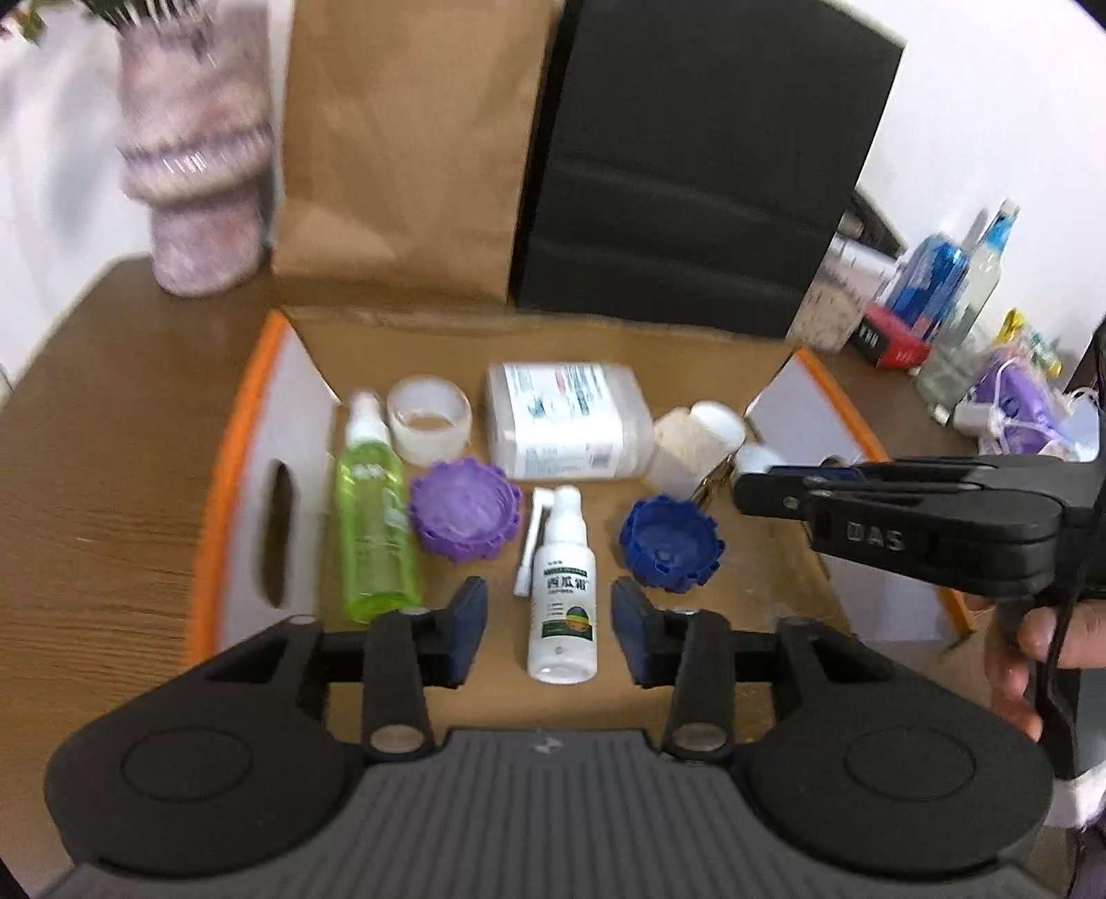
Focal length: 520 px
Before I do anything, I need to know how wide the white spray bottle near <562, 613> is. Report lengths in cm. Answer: It measures about 2.7 centimeters.
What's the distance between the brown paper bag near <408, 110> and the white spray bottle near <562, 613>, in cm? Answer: They're about 35.5 centimeters apart.
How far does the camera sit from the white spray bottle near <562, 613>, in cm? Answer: The camera is 20.6 centimeters from the white spray bottle near <562, 613>.
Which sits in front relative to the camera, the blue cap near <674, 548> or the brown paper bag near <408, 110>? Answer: The blue cap is closest.
